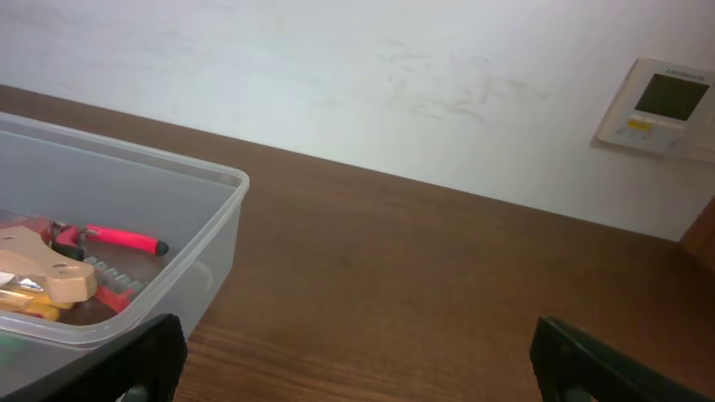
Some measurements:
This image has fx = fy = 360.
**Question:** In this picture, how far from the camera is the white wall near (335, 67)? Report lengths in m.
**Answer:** roughly 0.564 metres

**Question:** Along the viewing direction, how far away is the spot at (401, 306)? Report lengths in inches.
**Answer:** roughly 14.1 inches

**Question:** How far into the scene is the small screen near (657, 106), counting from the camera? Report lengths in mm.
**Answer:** roughly 524 millimetres

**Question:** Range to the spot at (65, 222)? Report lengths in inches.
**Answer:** roughly 13.9 inches

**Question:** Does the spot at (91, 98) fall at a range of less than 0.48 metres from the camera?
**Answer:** no

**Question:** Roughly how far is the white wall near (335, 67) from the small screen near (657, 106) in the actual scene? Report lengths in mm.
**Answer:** roughly 479 millimetres

